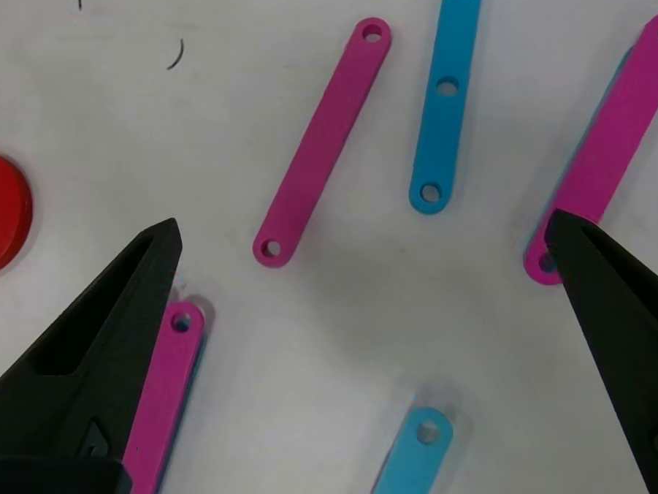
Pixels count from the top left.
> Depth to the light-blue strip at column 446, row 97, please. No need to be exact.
8 inches
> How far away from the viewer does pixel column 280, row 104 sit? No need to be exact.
9 inches
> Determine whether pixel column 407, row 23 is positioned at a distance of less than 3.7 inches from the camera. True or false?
false
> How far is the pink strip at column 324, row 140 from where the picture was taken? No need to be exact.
9 inches
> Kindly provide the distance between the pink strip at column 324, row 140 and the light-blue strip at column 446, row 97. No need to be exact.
2 inches
